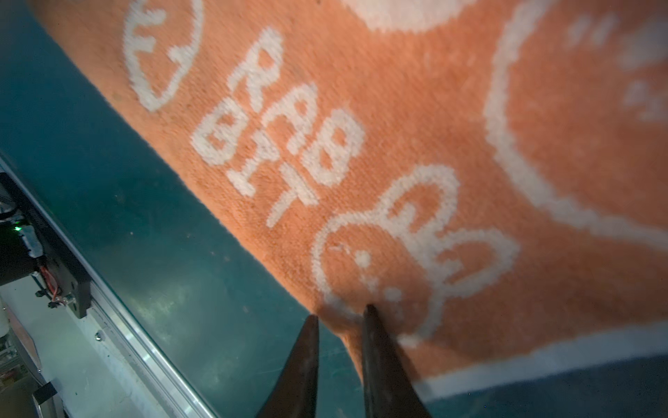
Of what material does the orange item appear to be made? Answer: Soft, fuzzy fabric, such as terry cloth
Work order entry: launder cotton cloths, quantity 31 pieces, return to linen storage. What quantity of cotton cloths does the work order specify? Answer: 31 pieces
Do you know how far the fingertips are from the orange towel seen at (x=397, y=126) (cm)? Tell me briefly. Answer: About 7.6 cm straight-line.
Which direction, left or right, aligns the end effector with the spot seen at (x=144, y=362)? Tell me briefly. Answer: It's left for the spot seen at (x=144, y=362).
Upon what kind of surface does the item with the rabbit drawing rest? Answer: A dark teal, flat surface
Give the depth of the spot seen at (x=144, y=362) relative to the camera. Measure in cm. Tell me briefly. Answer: 23.1 cm or so.
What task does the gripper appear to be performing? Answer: Handling a cloth, possibly to fold it
